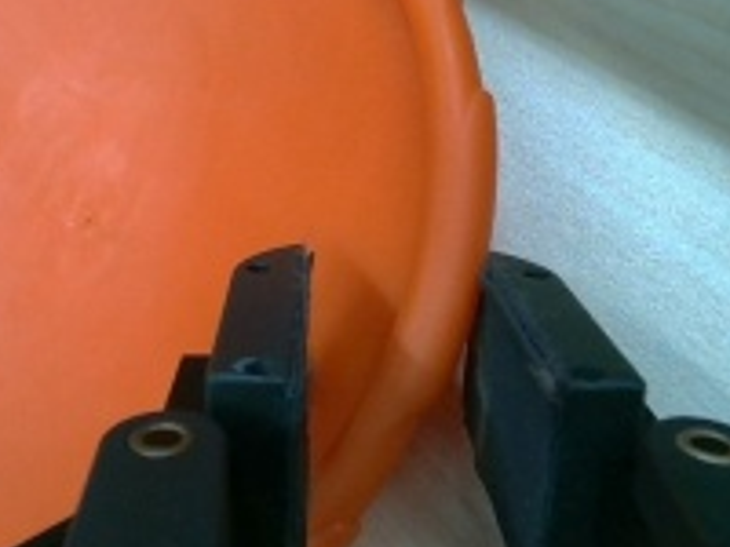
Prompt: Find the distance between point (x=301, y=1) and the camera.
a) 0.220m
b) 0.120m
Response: b) 0.120m

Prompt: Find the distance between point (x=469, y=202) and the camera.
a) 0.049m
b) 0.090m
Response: b) 0.090m

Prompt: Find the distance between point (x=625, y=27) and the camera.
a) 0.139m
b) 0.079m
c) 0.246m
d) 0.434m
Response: a) 0.139m

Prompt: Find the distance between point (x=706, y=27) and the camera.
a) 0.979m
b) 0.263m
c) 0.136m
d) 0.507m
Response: c) 0.136m

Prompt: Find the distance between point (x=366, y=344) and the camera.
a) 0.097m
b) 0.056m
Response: a) 0.097m

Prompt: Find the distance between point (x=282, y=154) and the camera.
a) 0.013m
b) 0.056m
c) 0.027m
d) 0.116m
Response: d) 0.116m

